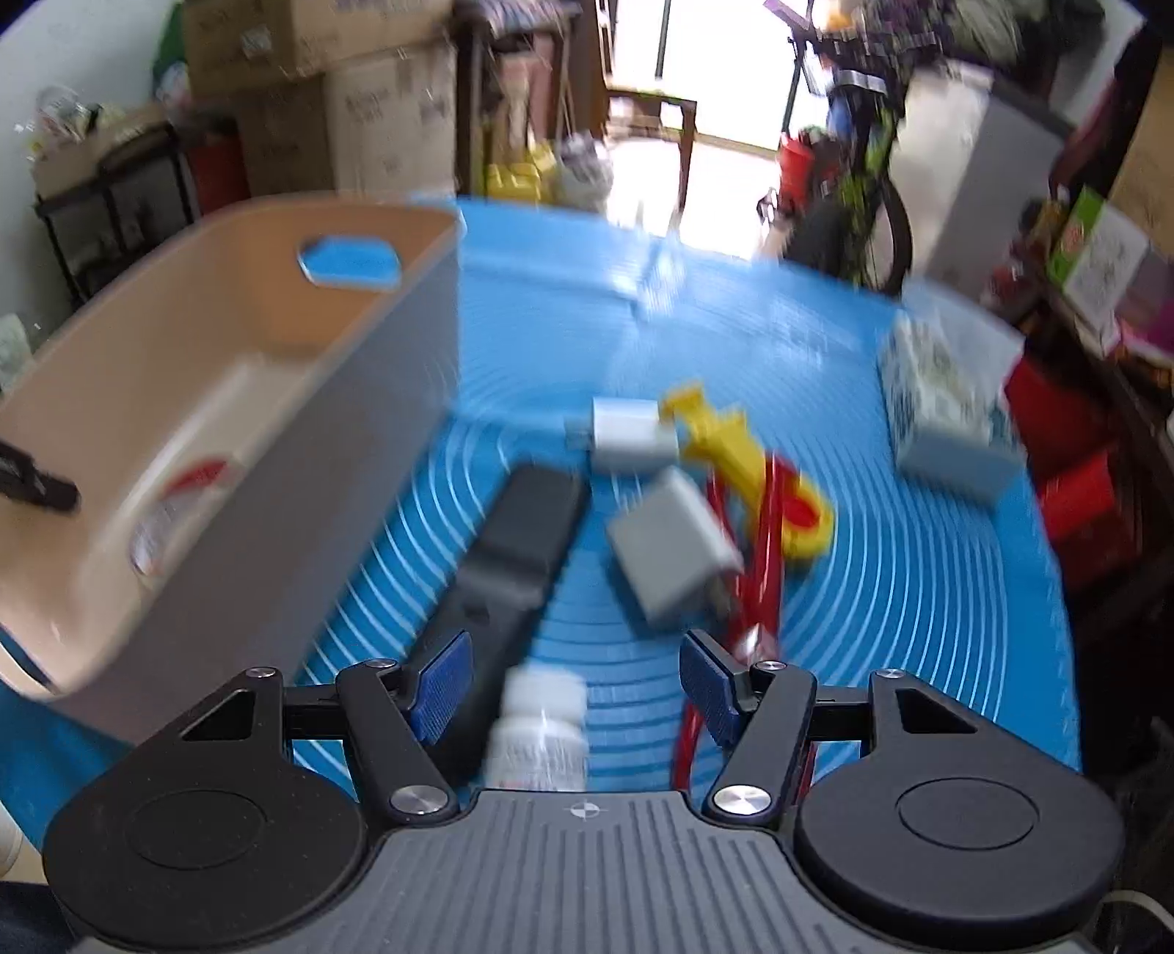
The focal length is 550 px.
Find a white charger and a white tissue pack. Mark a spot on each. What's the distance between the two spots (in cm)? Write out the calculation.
White charger: at (632, 434), depth: about 29.3 cm
White tissue pack: at (947, 412), depth: about 29.2 cm
Difference across the image: about 20.7 cm
Depth difference = 29.3 - 29.2 = 0.1 cm
Total distance = sqrt(difference across the image^2 + depth difference^2) = sqrt(20.7^2 + 0.1^2) = 20.7 cm
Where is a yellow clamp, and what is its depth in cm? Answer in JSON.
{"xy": [723, 441], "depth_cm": 27.9}
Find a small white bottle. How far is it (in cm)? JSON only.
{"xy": [544, 723], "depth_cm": 18.7}
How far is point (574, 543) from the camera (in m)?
0.273
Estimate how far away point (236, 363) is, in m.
0.327
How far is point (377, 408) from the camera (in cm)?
21.7
